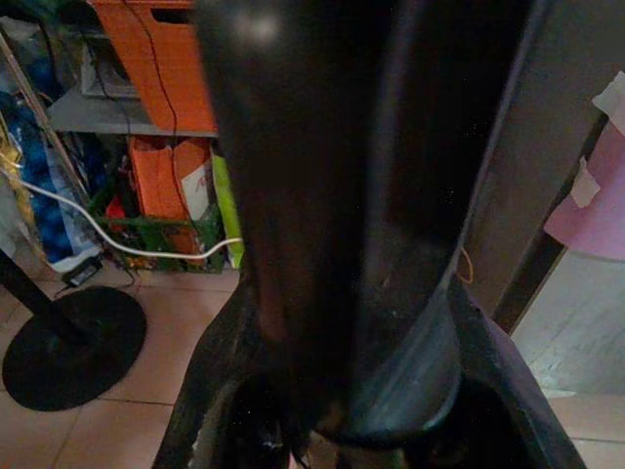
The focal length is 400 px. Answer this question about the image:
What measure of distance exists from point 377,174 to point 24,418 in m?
1.03

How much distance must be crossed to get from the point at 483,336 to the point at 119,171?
0.95 meters

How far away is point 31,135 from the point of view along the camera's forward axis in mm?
819

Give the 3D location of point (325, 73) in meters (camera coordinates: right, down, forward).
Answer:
(0.001, -0.017, 0.042)

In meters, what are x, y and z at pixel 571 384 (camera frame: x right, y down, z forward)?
(0.486, 0.286, 0.755)

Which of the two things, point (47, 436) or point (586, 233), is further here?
point (47, 436)

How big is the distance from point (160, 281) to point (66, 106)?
448 mm

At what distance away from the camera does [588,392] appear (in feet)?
2.56

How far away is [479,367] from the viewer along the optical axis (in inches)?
2.40

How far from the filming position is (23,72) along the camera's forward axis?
0.72 metres

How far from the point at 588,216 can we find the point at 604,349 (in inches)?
13.35

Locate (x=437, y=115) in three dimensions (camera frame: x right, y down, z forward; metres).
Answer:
(0.013, -0.013, 0.044)

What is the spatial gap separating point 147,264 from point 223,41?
1.01 meters

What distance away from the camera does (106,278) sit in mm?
1025

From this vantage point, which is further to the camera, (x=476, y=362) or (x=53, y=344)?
(x=53, y=344)

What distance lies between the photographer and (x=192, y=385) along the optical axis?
6.1 cm

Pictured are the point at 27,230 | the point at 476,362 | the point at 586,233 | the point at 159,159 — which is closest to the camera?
the point at 476,362

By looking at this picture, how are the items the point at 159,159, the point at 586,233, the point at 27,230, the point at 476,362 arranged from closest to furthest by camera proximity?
the point at 476,362
the point at 586,233
the point at 159,159
the point at 27,230

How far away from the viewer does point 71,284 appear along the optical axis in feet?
3.22

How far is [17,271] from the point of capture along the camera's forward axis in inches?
29.13

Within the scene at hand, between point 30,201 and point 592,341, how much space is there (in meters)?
1.12

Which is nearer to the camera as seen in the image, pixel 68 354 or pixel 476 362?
pixel 476 362

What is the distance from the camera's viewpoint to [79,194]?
2.880 feet
